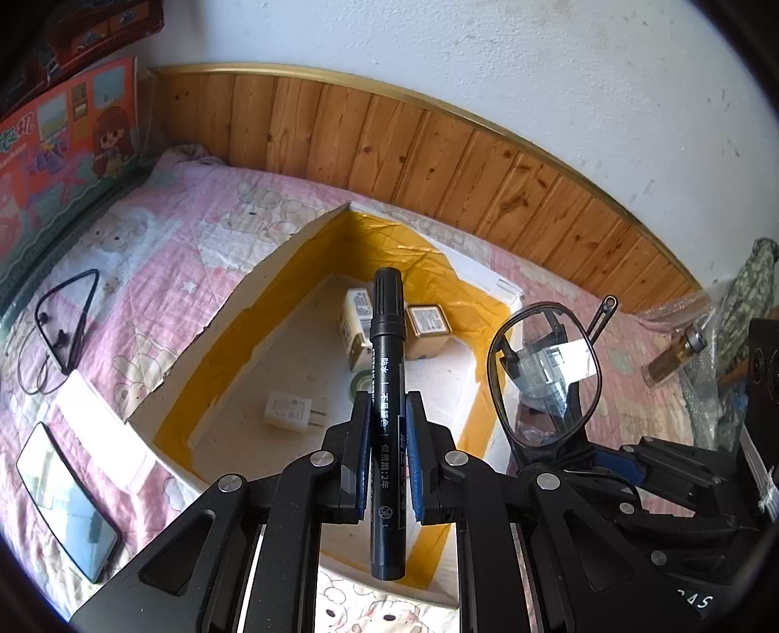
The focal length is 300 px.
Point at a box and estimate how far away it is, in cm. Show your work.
Location: (428, 330)
Edge pixels: (427, 304), (427, 357)
Apparent size = 357 - 304 = 53 px
Real size ~ 6.2 cm
Distance from the camera = focal length * real size / apparent size = 300 * 6.2 / 53 = 35.1 cm
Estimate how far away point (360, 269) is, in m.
0.38
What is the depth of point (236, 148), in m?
0.49
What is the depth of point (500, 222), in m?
0.55
